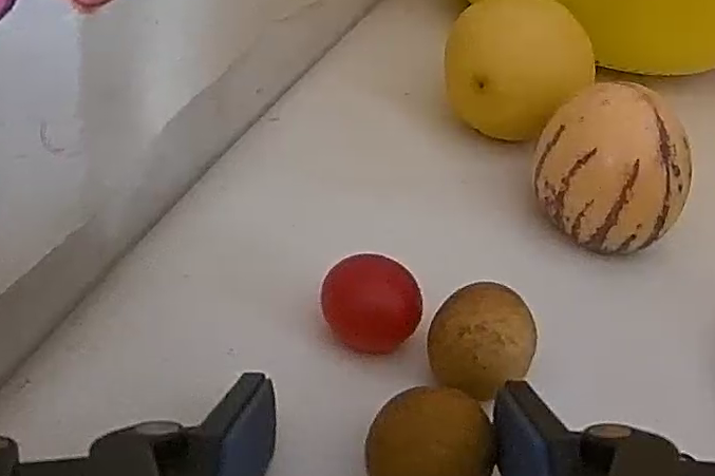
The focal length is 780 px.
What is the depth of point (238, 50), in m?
0.235
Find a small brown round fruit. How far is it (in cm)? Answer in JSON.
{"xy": [431, 455], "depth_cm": 14.5}
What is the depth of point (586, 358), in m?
0.207
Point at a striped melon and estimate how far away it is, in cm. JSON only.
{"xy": [613, 170], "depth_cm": 22.8}
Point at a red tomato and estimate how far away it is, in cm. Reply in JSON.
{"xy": [370, 304], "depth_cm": 18.7}
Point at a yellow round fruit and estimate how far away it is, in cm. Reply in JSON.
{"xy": [518, 64], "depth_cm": 26.6}
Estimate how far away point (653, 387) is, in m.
0.202
